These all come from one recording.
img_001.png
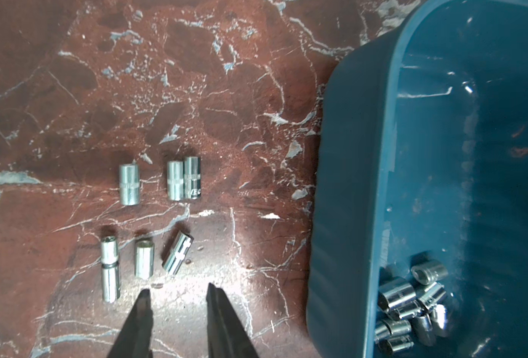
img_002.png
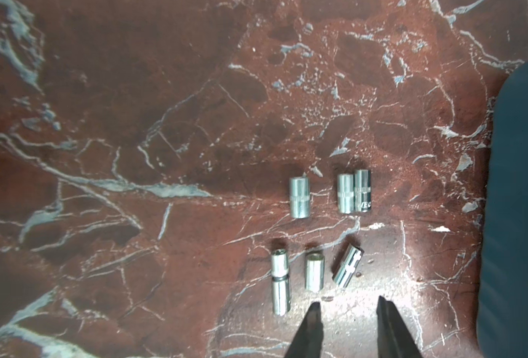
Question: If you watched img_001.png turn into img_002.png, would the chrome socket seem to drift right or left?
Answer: right

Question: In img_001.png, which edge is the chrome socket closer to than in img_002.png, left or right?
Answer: left

